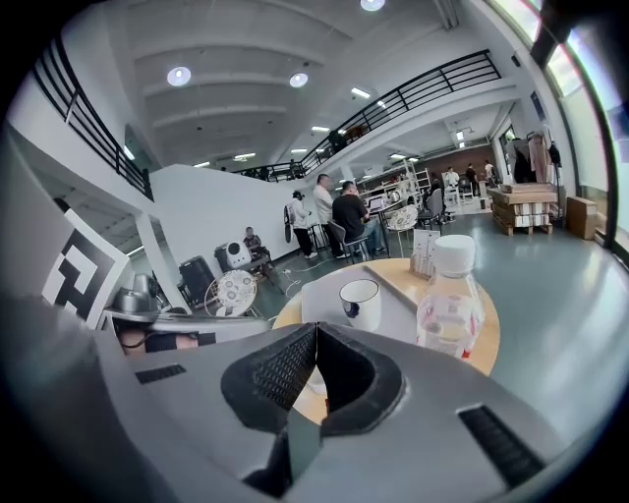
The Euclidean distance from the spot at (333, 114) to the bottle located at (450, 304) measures 24.5 feet.
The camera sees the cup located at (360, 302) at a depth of 0.8 feet.
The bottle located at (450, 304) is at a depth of 0.3 feet.
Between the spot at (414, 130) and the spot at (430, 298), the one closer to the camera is the spot at (430, 298).
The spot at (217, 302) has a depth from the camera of 4.3 feet.
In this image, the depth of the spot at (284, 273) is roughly 10.2 feet.
